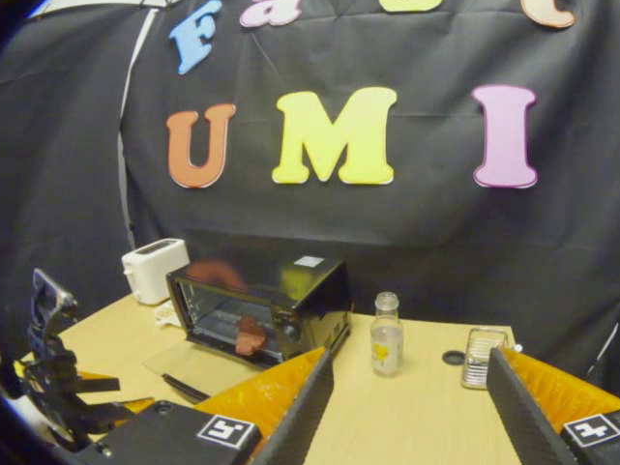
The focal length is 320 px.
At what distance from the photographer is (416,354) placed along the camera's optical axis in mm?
577

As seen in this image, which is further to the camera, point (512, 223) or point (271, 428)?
point (512, 223)

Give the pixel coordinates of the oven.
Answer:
[262,305]

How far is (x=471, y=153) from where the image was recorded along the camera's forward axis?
627mm

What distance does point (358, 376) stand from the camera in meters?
0.54

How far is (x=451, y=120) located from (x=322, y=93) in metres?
0.35

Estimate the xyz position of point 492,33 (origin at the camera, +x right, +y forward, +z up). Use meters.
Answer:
(0.403, 0.519, 0.587)

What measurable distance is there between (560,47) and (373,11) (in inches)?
20.39

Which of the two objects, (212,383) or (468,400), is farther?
(212,383)

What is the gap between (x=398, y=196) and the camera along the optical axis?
73.3cm

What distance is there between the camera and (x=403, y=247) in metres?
0.75

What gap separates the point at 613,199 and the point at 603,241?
0.13m

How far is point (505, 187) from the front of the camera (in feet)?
1.99

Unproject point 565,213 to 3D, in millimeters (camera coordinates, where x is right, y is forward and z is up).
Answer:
(595, 545, 57)

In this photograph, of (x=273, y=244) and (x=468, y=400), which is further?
(x=273, y=244)

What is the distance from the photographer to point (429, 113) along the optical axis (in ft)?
2.15

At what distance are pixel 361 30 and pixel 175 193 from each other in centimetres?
85.3

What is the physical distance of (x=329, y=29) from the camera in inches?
27.80
